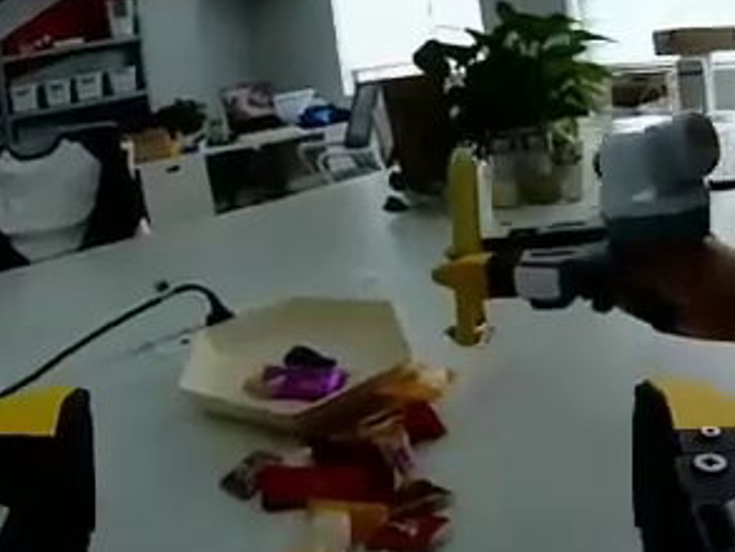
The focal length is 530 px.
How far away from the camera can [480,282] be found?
0.34 meters

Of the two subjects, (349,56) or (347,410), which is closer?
(347,410)

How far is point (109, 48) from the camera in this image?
4277 millimetres

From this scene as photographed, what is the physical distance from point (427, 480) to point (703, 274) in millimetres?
199

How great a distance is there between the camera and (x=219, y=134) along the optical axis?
313.6 cm

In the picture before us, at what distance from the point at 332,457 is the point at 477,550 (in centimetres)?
12.1

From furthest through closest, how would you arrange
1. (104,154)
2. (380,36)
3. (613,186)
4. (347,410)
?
(380,36) → (104,154) → (347,410) → (613,186)

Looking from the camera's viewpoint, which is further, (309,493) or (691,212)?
(309,493)

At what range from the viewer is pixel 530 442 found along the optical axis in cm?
34.0

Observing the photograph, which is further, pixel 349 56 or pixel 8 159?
pixel 349 56

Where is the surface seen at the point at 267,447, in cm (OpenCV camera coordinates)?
(-7.4, 13.3, 38.0)

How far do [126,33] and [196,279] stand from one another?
4.60m

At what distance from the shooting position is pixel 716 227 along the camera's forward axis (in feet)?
2.01

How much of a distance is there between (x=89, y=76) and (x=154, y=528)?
4.90m

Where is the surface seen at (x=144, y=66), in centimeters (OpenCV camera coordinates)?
(-216.3, -191.9, 441.6)

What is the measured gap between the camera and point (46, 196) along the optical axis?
1.02 meters

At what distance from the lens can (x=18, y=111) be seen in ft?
12.53

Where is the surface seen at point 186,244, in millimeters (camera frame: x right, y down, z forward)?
(-346, -51, 971)

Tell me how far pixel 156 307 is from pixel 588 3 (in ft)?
8.15

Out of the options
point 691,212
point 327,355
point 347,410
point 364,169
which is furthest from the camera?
point 364,169

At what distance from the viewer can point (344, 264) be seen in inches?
29.42

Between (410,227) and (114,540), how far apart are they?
27.48 inches

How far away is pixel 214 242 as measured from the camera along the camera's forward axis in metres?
0.97
